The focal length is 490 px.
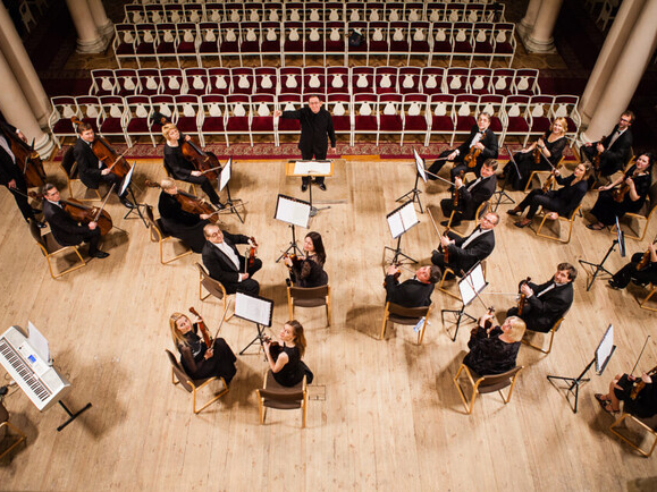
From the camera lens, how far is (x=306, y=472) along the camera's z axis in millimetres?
5020

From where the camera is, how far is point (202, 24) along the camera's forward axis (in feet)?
35.7

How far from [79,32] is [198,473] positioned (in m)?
10.5

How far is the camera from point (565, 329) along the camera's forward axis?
6.15 m

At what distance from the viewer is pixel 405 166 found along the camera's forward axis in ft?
27.5

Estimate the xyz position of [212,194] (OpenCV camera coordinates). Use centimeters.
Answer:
(-174, -78, 743)

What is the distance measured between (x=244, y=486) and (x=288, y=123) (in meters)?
5.87

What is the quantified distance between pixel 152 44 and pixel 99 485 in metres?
9.01

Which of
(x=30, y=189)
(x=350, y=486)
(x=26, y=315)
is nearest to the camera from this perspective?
(x=350, y=486)

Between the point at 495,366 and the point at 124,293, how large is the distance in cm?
473

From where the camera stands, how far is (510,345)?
4.91m

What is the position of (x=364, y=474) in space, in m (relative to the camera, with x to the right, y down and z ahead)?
(0.37, 2.33, 5.00)

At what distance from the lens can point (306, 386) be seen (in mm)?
5356

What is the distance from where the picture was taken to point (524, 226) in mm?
7313

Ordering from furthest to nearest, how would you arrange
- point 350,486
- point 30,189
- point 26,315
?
point 30,189, point 26,315, point 350,486

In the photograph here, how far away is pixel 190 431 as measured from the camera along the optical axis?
5.32 meters

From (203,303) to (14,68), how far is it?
18.4 feet

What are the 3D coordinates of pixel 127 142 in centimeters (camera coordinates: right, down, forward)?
(-355, -183, 874)

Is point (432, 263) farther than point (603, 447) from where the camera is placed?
Yes

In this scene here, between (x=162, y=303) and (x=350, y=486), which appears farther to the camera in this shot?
(x=162, y=303)

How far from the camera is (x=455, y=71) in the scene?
9816 mm

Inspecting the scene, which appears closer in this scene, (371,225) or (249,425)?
(249,425)

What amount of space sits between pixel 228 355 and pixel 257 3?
31.4 ft
